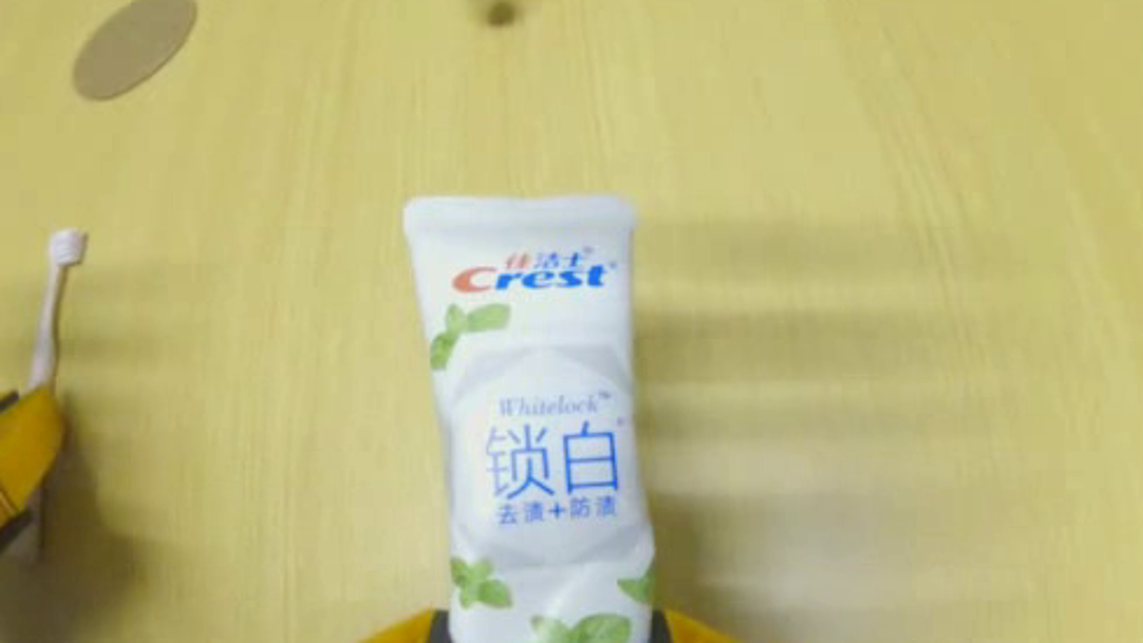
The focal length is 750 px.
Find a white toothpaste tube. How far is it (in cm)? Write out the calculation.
Location: (536, 471)
Edges: (446, 547), (654, 534)
Span in pixels = √((654 − 446)² + (547 − 534)²) = 208 px
Real span ≈ 3.5 cm
Distance = focal length × real span / span in pixels = 750 × 3.5 / 208 = 12.6 cm
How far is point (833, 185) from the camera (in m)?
0.251
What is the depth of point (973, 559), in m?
0.192
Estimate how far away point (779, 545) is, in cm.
20.6
